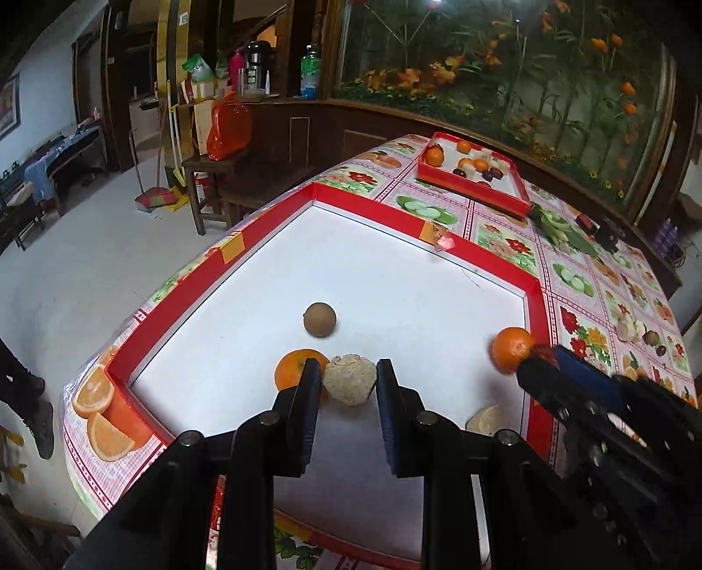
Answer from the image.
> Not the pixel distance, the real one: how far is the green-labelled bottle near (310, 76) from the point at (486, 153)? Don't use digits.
Forty-two inches.
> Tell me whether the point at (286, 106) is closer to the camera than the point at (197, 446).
No.
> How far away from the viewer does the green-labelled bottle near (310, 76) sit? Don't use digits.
Forty inches.
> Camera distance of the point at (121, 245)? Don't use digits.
Fifty-two inches.
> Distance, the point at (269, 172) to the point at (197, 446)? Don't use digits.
Forty-nine inches.
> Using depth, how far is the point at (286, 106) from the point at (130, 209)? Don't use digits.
Sixty-two inches.
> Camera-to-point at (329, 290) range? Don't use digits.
Eight inches.
